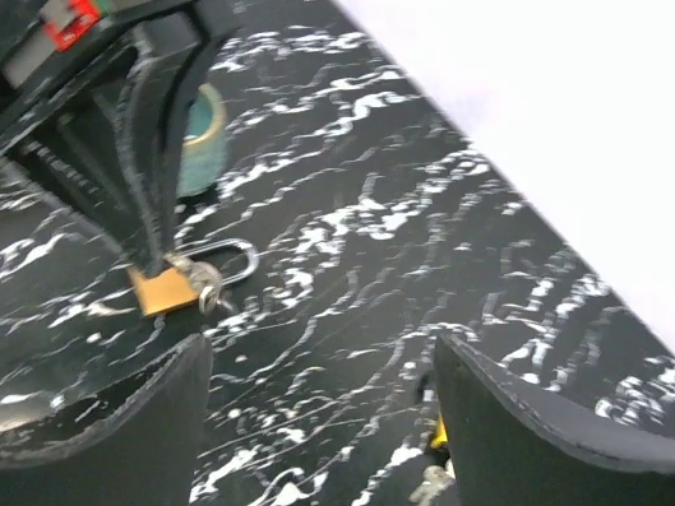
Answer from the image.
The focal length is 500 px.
Question: So how far away from us is the surface at (47,230) in this picture (inches)? Use a full sentence.
Answer: The scene depth at the surface at (47,230) is 18 inches.

Question: So how far away from us is the surface at (148,40) in this picture (inches)? Use a full sentence.
Answer: The scene depth at the surface at (148,40) is 6 inches.

Question: So how far away from us is the surface at (222,399) in this picture (inches)? Use a full sentence.
Answer: The scene depth at the surface at (222,399) is 17 inches.

Question: So how far away from us is the surface at (87,319) in this picture (inches)? Use a full sentence.
Answer: The scene depth at the surface at (87,319) is 17 inches.

Question: So how far away from us is the surface at (502,462) in this picture (inches)? Use a full sentence.
Answer: The scene depth at the surface at (502,462) is 4 inches.

Question: So how far away from us is the surface at (299,338) in this picture (inches)? Use a full sentence.
Answer: The scene depth at the surface at (299,338) is 18 inches.

Question: Quick check: how far is the surface at (502,462) from the surface at (299,338) (inches)? Use a full sentence.
Answer: A string stretched from the surface at (502,462) to the surface at (299,338) would measure 15 inches.

